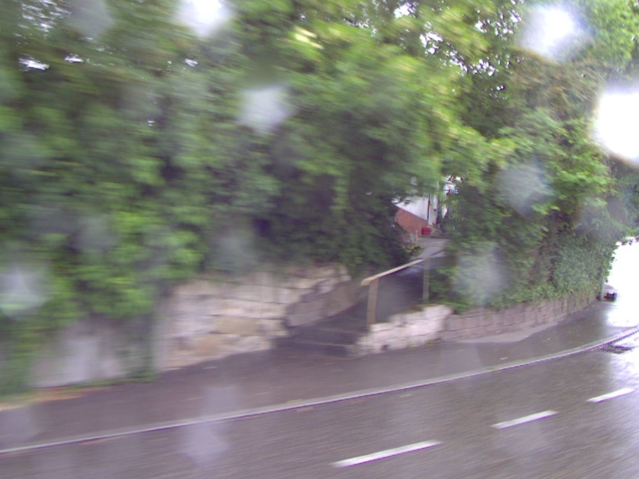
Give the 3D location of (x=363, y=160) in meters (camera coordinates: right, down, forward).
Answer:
(0.54, -0.99, 8.38)

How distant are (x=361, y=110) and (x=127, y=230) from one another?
316 centimetres

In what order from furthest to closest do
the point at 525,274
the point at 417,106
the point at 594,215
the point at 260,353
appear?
the point at 594,215 > the point at 525,274 > the point at 260,353 > the point at 417,106

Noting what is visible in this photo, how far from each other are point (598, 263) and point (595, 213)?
5.57m

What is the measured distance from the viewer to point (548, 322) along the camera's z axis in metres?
14.2

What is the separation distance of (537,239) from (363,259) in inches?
162

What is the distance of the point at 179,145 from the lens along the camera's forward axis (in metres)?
6.68

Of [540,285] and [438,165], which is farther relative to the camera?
[540,285]

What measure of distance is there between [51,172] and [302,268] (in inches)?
188

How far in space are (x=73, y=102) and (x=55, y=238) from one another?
4.64 feet

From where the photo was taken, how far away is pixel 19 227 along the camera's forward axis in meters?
6.01

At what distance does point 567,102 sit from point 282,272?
7370 mm

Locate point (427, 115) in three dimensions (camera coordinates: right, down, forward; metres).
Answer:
(1.44, -1.63, 8.99)

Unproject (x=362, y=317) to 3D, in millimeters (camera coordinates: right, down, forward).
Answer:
(632, 1155, 9850)

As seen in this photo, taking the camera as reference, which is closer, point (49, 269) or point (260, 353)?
point (49, 269)

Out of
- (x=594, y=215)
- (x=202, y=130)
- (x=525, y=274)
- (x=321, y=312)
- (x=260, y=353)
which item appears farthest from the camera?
(x=594, y=215)

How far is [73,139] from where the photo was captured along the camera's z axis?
235 inches

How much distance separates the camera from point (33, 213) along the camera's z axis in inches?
241

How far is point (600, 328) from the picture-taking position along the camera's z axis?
1363 centimetres

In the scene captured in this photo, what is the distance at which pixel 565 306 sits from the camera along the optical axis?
17088 millimetres

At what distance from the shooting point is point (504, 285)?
13.0m

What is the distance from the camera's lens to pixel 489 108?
1377 cm
